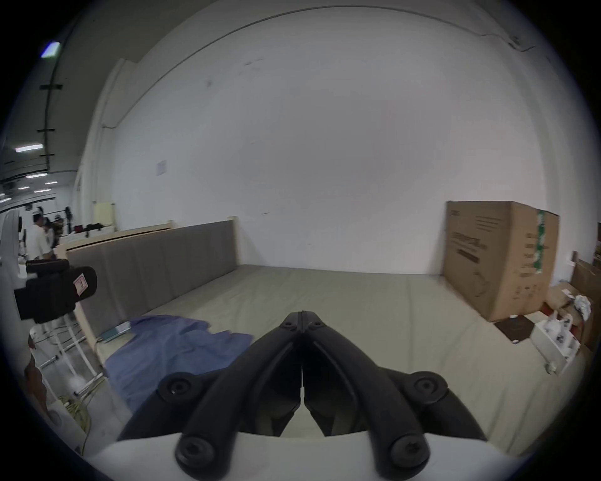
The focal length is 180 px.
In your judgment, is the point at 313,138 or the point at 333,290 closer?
the point at 333,290

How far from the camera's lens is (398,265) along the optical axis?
1.056m

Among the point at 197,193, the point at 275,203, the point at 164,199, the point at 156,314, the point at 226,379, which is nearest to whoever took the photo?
the point at 226,379

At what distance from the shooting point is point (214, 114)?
1.208 meters

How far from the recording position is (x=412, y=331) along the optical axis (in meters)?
0.495

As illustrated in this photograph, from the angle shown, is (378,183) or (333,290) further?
(378,183)

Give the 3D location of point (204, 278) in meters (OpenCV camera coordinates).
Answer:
(-0.577, 0.225, 0.958)

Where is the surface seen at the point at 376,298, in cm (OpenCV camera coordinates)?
(35.9, 27.3, 75.8)

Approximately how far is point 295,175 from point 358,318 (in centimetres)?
93.2

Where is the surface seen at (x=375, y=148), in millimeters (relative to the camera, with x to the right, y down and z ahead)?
(473, -578, 960)

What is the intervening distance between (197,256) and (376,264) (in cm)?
111.0

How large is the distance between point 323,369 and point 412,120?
135.3cm

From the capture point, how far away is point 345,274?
109.4 centimetres

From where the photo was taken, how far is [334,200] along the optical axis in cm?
109.9

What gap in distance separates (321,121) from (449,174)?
0.930 m

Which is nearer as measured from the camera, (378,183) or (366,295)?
(366,295)

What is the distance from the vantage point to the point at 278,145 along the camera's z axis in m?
1.125

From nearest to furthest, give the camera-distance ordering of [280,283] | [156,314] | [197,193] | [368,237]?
[156,314]
[280,283]
[368,237]
[197,193]

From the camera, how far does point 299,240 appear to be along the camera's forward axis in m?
1.214

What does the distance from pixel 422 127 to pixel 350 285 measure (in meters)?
1.124

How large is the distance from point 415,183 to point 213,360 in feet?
4.327

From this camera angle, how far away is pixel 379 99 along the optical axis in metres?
0.864

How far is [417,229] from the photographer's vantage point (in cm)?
98.0
